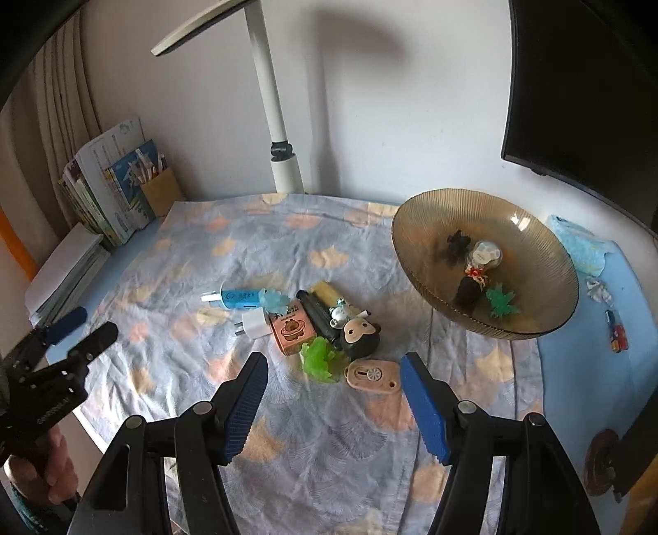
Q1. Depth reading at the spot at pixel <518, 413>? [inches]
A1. 7.4 in

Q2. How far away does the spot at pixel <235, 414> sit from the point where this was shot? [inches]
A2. 2.8 in

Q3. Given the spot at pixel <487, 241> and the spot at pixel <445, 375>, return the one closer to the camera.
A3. the spot at pixel <445, 375>

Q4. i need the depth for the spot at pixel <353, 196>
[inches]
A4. 18.3 in

